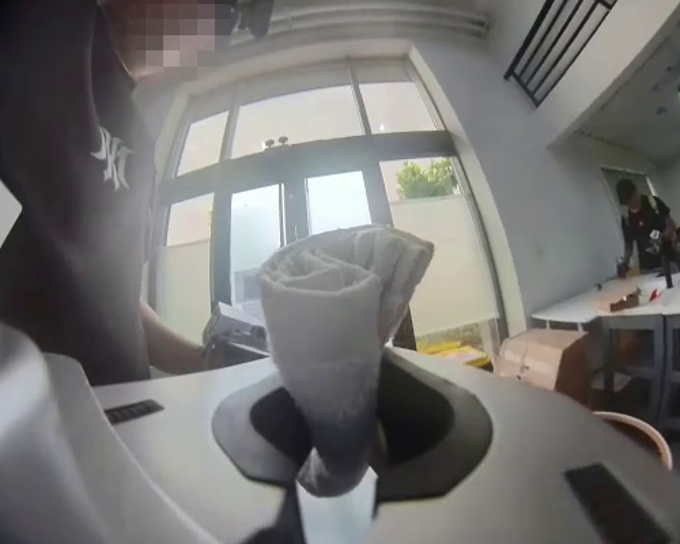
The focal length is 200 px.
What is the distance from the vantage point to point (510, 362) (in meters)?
1.019

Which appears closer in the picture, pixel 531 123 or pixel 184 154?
pixel 531 123

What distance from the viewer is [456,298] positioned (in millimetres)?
1738

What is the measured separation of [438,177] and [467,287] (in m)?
1.199

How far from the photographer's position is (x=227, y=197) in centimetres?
199.7

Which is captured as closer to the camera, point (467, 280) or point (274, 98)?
point (467, 280)

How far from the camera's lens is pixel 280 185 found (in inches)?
77.30

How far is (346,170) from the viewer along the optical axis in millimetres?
1931

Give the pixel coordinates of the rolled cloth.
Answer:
(335, 335)

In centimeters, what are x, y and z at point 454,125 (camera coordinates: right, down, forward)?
(126.8, -159.7, 171.6)

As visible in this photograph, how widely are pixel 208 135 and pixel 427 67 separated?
3145mm

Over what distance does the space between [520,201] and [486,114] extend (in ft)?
3.725

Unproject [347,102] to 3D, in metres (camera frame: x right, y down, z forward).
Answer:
(0.064, -2.147, 2.091)

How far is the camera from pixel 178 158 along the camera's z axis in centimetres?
222.9

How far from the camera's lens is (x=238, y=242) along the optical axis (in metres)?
1.944

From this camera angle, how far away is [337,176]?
6.429 ft

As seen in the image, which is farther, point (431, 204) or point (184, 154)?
point (184, 154)

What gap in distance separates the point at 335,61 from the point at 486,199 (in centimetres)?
306.1
